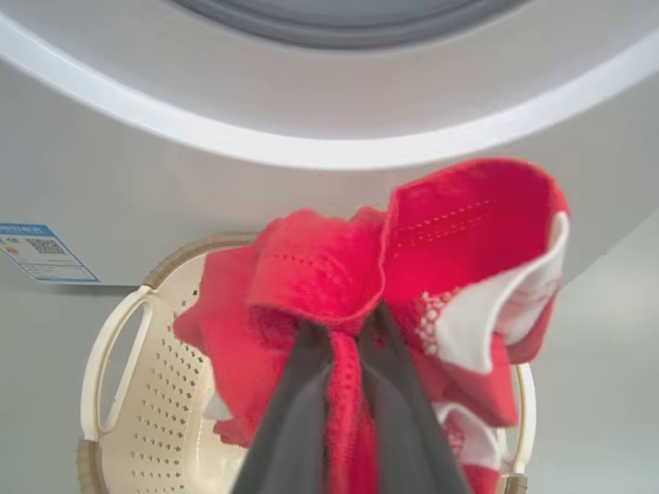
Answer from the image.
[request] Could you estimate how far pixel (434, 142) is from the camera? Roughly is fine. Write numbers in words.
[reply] Two hundred sixty-seven millimetres.
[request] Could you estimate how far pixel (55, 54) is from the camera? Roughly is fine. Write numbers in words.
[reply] Two hundred twenty-one millimetres.
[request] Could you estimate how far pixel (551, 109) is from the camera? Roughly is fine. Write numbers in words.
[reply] Two hundred forty-one millimetres.
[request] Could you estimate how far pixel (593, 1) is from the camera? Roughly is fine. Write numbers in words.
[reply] One hundred ninety-seven millimetres.
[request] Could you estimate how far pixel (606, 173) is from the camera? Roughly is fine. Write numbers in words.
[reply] Two hundred ninety-one millimetres.
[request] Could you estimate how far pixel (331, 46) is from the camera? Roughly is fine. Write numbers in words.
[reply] Two hundred twenty-seven millimetres.
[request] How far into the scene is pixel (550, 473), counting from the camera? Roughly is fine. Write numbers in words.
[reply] Four hundred sixteen millimetres.
